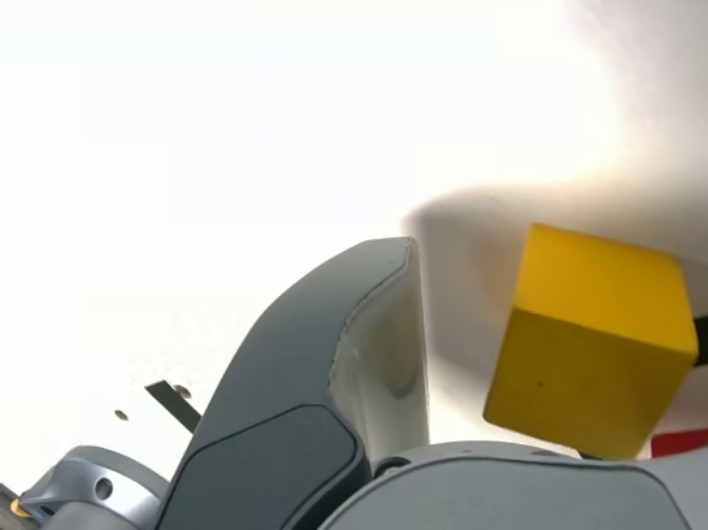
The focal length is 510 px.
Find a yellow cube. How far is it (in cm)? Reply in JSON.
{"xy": [593, 340], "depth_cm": 11.1}
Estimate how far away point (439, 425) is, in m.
0.20
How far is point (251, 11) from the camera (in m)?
0.13
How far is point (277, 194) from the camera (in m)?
0.16
